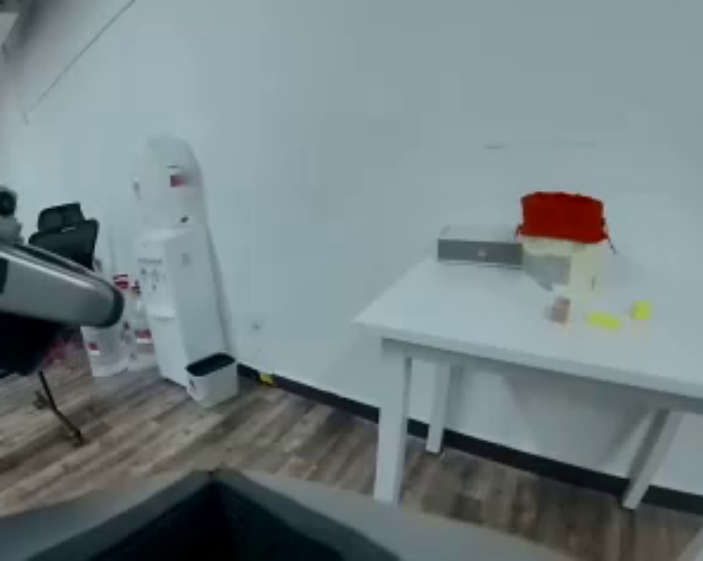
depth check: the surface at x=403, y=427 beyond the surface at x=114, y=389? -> no
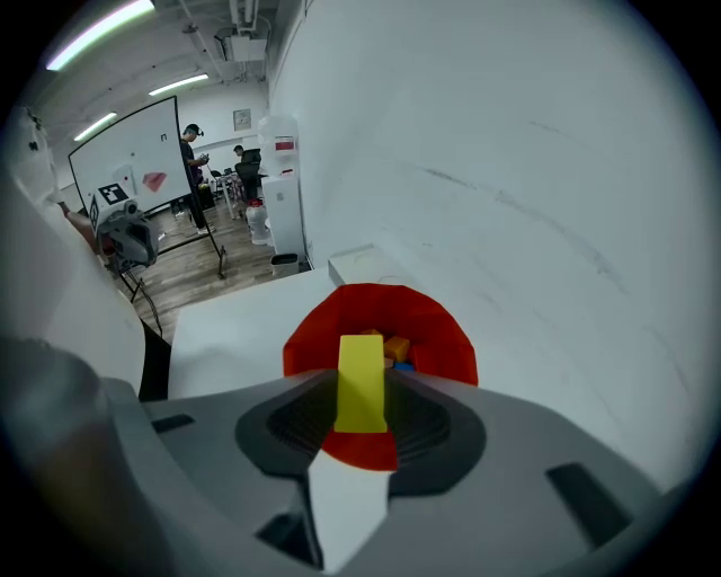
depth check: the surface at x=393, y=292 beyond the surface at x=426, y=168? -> no
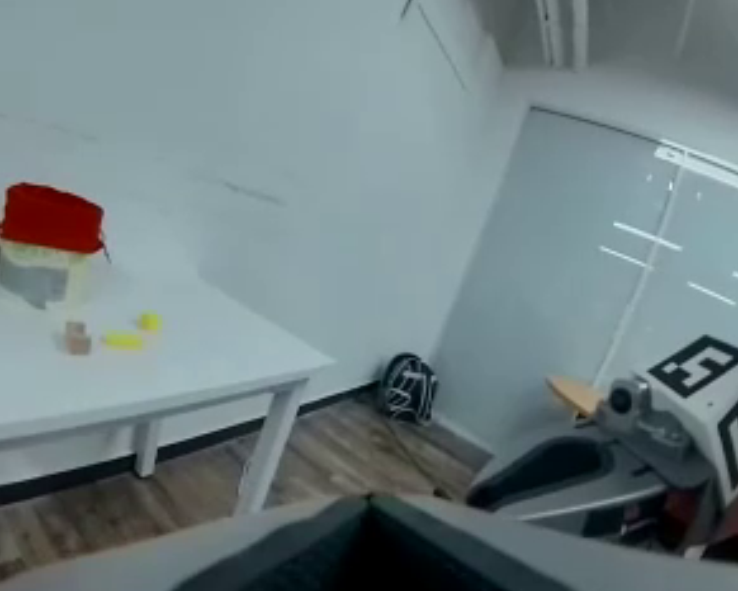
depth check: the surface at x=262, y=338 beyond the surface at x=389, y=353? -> no
